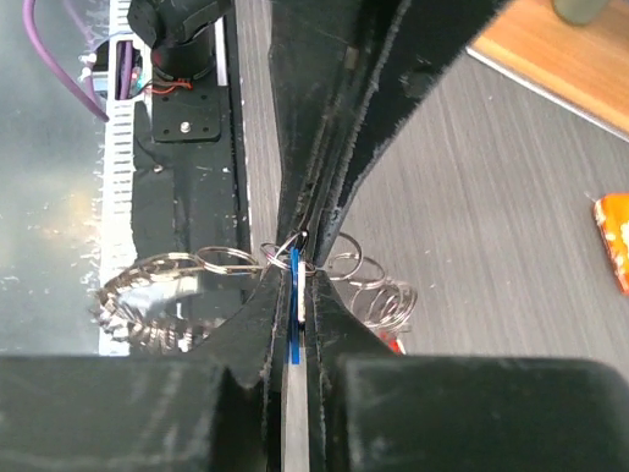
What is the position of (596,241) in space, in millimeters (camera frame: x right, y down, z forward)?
(296, 6, 502)

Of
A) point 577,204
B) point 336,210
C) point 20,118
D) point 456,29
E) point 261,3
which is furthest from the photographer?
point 261,3

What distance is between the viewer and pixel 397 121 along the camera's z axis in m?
0.124

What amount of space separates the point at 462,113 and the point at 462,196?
0.104m

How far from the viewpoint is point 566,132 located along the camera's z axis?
21.36 inches

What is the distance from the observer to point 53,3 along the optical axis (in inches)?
20.92

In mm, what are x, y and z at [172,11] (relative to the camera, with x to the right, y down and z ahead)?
(-118, -187, 389)

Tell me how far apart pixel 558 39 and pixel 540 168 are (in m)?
0.176

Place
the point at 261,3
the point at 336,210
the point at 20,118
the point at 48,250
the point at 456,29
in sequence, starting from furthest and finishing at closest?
the point at 261,3 → the point at 20,118 → the point at 48,250 → the point at 336,210 → the point at 456,29

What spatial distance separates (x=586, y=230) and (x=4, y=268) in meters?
0.579

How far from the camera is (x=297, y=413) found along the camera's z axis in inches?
16.56

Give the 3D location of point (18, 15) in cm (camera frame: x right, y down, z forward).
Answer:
(-33.5, -24.9, 52.2)

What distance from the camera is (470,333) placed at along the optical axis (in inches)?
18.05

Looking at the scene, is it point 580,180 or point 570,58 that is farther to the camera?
point 570,58

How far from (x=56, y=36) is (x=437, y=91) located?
1.423 feet

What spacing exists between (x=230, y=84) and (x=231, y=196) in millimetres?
137

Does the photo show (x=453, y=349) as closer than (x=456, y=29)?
No

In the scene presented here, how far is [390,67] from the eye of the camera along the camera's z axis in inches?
4.40

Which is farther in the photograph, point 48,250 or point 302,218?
point 48,250

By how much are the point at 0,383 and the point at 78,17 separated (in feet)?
2.001

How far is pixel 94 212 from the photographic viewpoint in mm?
458

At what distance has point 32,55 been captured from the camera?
1.661 feet

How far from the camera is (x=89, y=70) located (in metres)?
0.500
